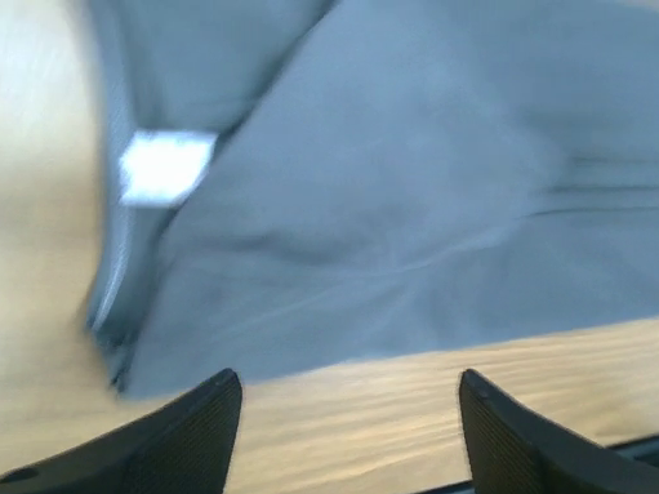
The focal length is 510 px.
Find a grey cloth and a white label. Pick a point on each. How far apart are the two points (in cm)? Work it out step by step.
Grey cloth: at (444, 174), depth ≈ 29.4 cm
White label: at (163, 164), depth ≈ 22.2 cm
Offset across the image ≈ 13.6 cm
Depth offset = 29.4 − 22.2 = 7.2 cm
Total distance = √(offset across the image² + depth offset²) = √(13.6² + 7.2²) = 15.4 cm
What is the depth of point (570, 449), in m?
0.09
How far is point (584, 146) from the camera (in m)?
0.34
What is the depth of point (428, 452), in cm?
35.1
